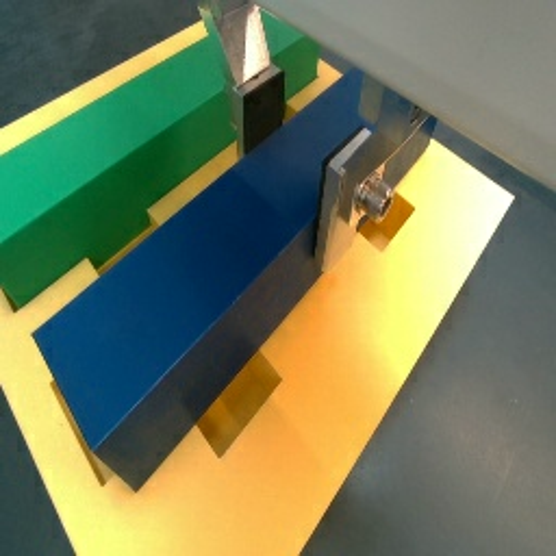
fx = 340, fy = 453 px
Operator: By how much does the camera's distance to the surface at x=478, y=322 exceed its distance to the surface at x=161, y=153?
Robot: about 4.9cm
Operator: Between the surface at x=100, y=470 and the surface at x=135, y=407, what's the distance?
Robot: about 5.3cm
Operator: Camera-to-surface at x=22, y=318 range?
Robot: about 14.2cm
